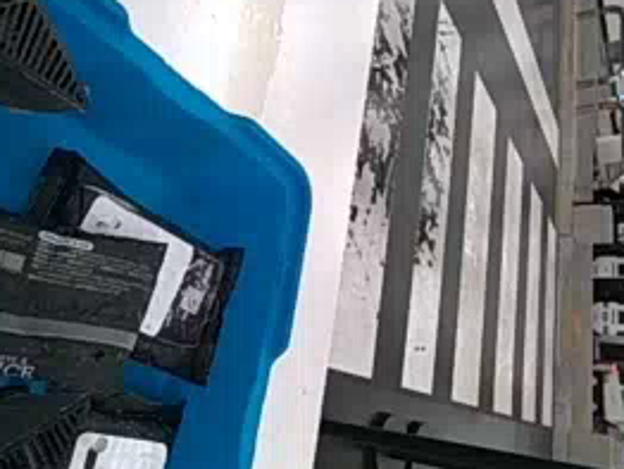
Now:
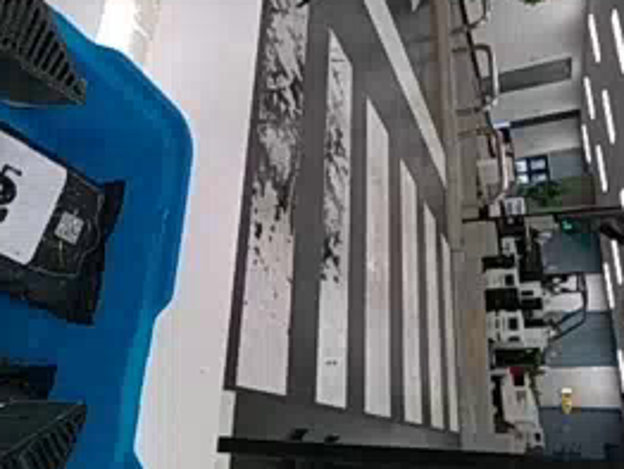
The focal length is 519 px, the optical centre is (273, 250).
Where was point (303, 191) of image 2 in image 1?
[401, 173]
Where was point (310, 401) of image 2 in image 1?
[396, 385]
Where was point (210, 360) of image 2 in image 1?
[313, 380]
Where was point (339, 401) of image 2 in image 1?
[425, 387]
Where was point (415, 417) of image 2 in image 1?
[504, 409]
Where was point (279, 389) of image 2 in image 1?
[365, 371]
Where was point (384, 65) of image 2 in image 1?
[498, 35]
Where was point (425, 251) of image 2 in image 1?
[528, 236]
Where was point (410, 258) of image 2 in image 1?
[512, 243]
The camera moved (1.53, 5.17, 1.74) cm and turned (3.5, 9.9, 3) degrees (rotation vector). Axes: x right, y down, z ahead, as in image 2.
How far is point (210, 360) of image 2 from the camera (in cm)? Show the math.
Same point in image 1: (313, 380)
Lens distortion: small
With the camera's turn undone = (313, 380) rotated by (-3.5, -9.9, -3) degrees = (231, 414)
Disparity in y = 414 − 360 = 54 px
Pixels from centre = 414 − 250 = 164 px
Depth = (focal length × move down − pixels from centre × move ahead) / disparity = (519 × 5.17 − 164 × 1.74) / 54 = (2683.23 − 285.36) / 54 = 2397.87 / 54 = 44.4 cm
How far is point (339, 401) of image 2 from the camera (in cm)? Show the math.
Same point in image 1: (425, 387)
Lens distortion: small
With the camera's turn undone = (425, 387) rotated by (-3.5, -9.9, -3) degrees = (341, 410)
Disparity in y = 410 − 401 = 9 px, too small to triangulate
Depth by eye ≈ 260.0 cm
